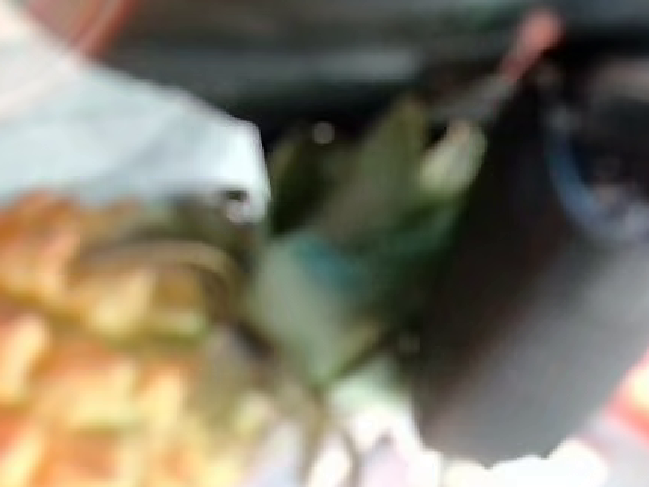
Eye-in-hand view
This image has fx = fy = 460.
Any idea how far the spot at pixel <232, 343> is from the spot at pixel <369, 91>?
a) 14.7 centimetres
b) 9.6 centimetres
c) 6.3 centimetres
Answer:
c
How much distance separates the camera from the spot at pixel <495, 287>?
a) 1.5 centimetres
b) 11.4 centimetres
c) 3.0 centimetres
d) 5.8 centimetres
Answer:
d
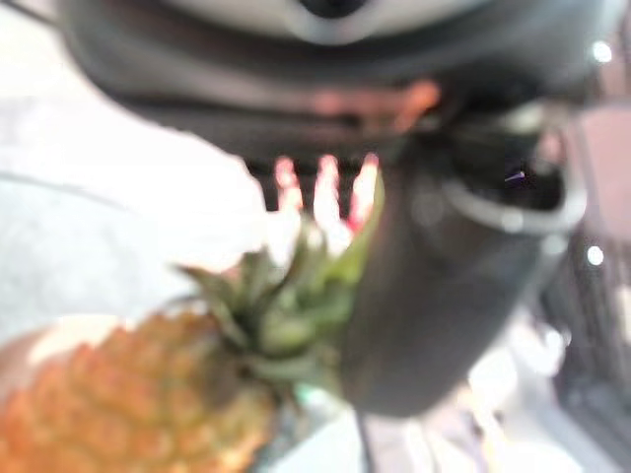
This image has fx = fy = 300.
Any idea how far the spot at pixel <123, 388> is from the spot at pixel <36, 145>?
a) 43.4 centimetres
b) 24.8 centimetres
c) 132.6 centimetres
d) 75.8 centimetres
Answer:
d
How much distance separates the camera from the spot at pixel <395, 388>?
a) 9.4 centimetres
b) 15.1 centimetres
Answer:
a
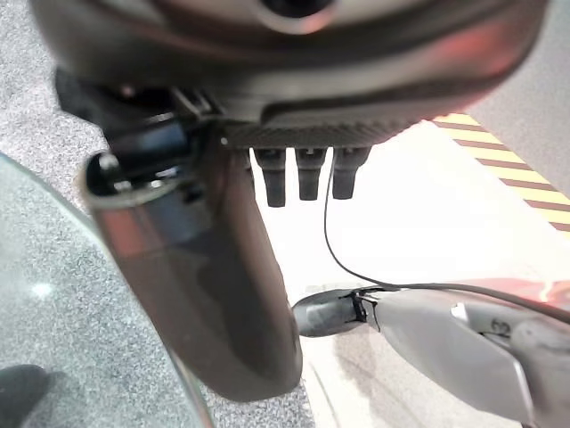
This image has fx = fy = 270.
Any idea how far the spot at pixel <221, 307> is from the spot at pixel <38, 375>?
a) 228.2 centimetres
b) 112.7 centimetres
c) 55.7 centimetres
Answer:
c
How much distance separates the camera from the spot at pixel <379, 178>?
a) 61.9 centimetres
b) 171.5 centimetres
c) 103.0 centimetres
d) 37.2 centimetres
Answer:
a
